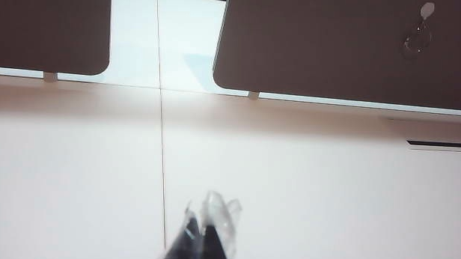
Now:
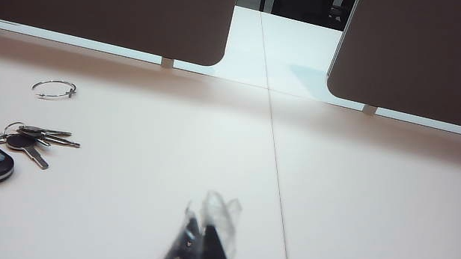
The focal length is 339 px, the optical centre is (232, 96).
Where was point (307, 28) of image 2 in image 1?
[205, 4]
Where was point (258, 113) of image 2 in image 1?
[149, 118]
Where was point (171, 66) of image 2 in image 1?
[55, 79]
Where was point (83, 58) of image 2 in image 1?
out of view
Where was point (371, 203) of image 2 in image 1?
[244, 191]
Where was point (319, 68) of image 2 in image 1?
[210, 54]
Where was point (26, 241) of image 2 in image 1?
out of view
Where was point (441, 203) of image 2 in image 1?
[303, 177]
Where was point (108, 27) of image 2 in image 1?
out of view
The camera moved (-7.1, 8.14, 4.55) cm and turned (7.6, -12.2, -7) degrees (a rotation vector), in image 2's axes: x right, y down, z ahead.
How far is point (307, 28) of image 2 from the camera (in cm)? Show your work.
In image 1: (205, 4)
Lens distortion: small
With the camera's turn undone = (205, 4) rotated by (-7.6, 12.2, 7) degrees = (286, 52)
Shift in y = 52 - 28 = 24 px
Pixels from centre = 52 - 96 = -44 px
Depth = (focal length * move down - pixels from centre * move ahead) / shift = (339 * 8.14 - (-44) * 4.55) / 24 = (2759.46 - (-200.2)) / 24 = 2959.66 / 24 = 123.3 cm
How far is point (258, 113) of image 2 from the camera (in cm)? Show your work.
In image 1: (149, 118)
Lens distortion: small
With the camera's turn undone = (149, 118) rotated by (-7.6, 12.2, 7) degrees = (217, 157)
Shift in y = 157 - 113 = 44 px
Pixels from centre = 157 - 96 = 61 px
Depth = (focal length * move down - pixels from centre * move ahead) / shift = (339 * 8.14 - 61 * 4.55) / 44 = (2759.46 - 277.55) / 44 = 2481.91 / 44 = 56.4 cm
